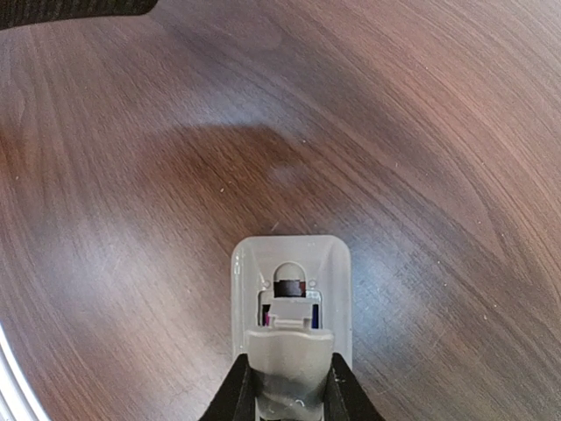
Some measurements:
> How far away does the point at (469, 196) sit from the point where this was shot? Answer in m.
I'd say 0.135 metres.
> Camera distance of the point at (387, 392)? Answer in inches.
I'd estimate 4.5 inches.
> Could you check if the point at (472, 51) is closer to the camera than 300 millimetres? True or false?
True
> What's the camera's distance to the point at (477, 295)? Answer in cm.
12.2 centimetres or so.
